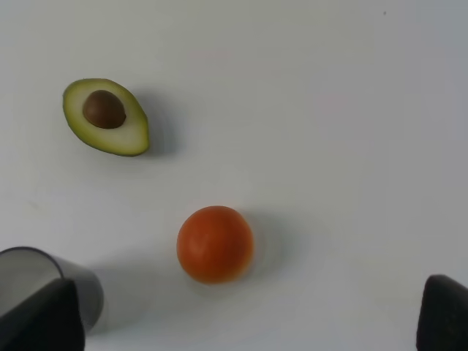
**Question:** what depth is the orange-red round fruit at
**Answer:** 36.0 centimetres.

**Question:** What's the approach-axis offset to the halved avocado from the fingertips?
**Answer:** 30.3 centimetres.

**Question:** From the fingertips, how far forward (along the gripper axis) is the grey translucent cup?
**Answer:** 18.8 centimetres.

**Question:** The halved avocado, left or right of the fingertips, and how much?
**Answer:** 11.1 centimetres left.

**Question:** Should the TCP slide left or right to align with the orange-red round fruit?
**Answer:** Left.

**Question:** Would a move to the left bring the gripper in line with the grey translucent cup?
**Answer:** Yes.

